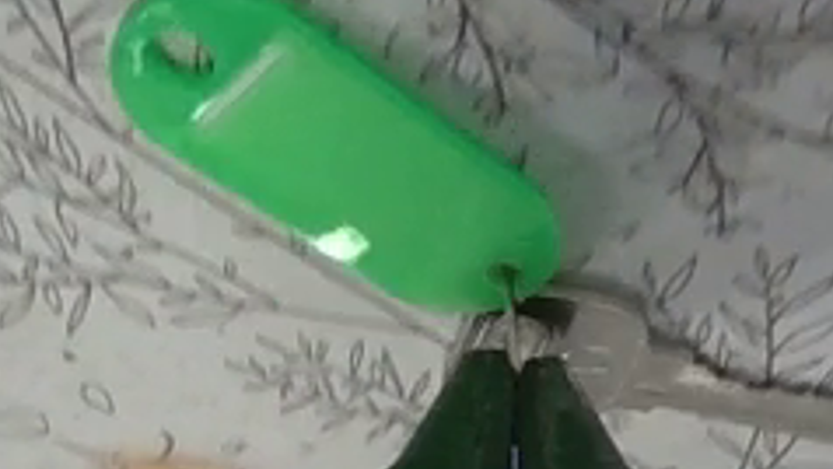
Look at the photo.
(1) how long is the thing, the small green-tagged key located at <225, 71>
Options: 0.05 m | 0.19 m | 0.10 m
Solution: 0.05 m
